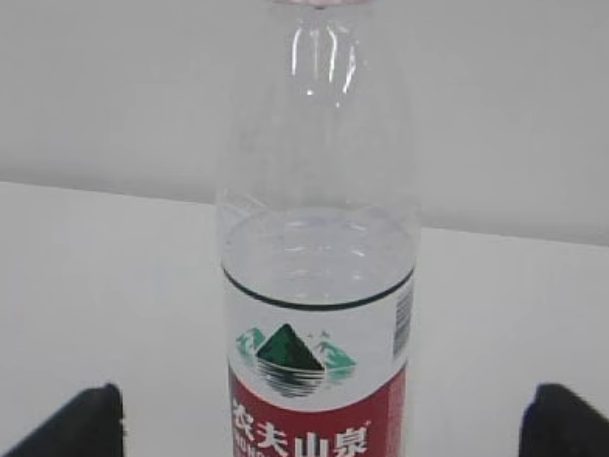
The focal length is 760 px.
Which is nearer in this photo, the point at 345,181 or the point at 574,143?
the point at 345,181

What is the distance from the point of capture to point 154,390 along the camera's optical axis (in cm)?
37.1

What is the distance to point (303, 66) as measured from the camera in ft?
0.657

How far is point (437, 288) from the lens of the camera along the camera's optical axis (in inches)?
17.64

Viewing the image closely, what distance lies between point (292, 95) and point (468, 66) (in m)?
0.279

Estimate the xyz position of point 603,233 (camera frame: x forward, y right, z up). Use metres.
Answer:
(0.498, 0.197, -0.004)

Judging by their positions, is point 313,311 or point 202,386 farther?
point 202,386

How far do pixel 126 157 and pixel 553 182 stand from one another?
0.292 meters

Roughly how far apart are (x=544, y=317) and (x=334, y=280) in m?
0.242

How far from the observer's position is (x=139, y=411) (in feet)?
1.179

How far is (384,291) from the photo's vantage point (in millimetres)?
223

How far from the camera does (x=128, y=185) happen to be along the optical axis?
558 mm

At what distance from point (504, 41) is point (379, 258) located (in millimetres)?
270

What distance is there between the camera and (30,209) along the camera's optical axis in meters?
0.531

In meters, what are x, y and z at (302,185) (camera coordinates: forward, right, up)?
(0.210, -0.001, 0.012)

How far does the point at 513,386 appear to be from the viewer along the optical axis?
1.222 ft

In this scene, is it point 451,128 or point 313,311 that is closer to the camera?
point 313,311

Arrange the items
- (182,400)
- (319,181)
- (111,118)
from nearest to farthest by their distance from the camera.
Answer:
1. (319,181)
2. (182,400)
3. (111,118)

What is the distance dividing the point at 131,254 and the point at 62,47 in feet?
0.479

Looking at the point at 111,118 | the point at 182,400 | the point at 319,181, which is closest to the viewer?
the point at 319,181

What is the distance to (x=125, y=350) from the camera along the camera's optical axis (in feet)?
1.309

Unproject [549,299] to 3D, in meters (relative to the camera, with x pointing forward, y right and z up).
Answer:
(0.438, 0.142, -0.041)

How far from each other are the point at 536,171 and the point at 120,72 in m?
0.278
